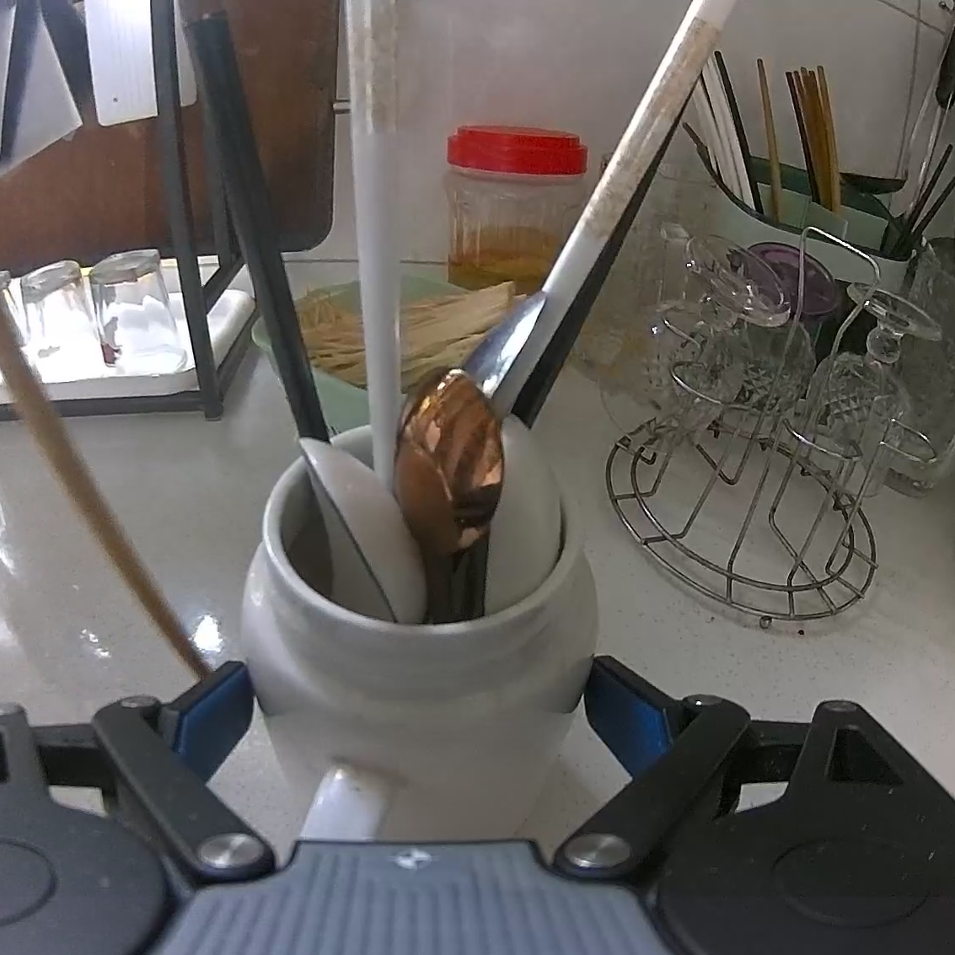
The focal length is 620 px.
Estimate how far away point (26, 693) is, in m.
0.226
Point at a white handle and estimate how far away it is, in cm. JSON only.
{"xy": [352, 801], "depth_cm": 10.0}
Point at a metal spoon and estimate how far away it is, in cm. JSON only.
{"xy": [450, 450], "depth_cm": 9.3}
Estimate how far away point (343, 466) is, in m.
0.101
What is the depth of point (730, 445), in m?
0.351
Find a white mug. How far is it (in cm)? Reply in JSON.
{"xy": [431, 732], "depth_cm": 9.7}
